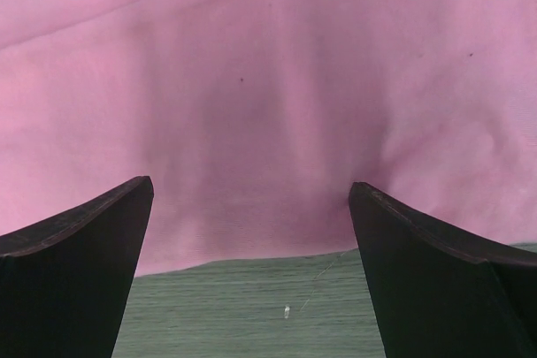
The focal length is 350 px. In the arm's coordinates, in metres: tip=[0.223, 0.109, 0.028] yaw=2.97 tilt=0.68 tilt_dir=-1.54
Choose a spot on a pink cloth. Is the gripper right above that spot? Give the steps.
Pink cloth: pixel (258, 73)
Where the gripper would land: (255, 178)
Offset right in the image ≈ 0.001 m
Offset up in the image ≈ 0.049 m
Image right, in the arm's axes = (cos(yaw), sin(yaw)) = (cos(2.97), sin(2.97)) = (-0.985, 0.171)
Image up, in the arm's axes = (-sin(yaw), cos(yaw)) = (-0.171, -0.985)
Move = offset right × image right + offset up × image up = 0.001 × (-0.985, 0.171) + 0.049 × (-0.171, -0.985) = (-0.009, -0.048) m
Goal = tip + move = (0.223, 0.109) + (-0.009, -0.048) = (0.214, 0.061) m
Length of the move = √((-0.009)² + (-0.048)²) = 0.049 m
Lined up (within 0.02 m)? 0.049 ≥ 0.02, so no
